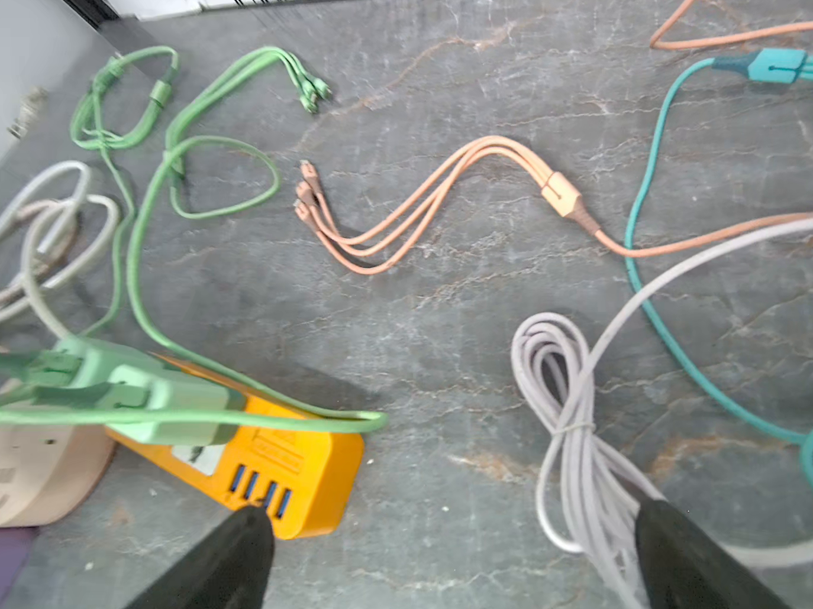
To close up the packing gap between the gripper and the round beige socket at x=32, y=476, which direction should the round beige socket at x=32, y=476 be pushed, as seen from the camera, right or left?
right
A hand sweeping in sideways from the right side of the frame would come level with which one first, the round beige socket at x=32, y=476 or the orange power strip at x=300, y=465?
the orange power strip
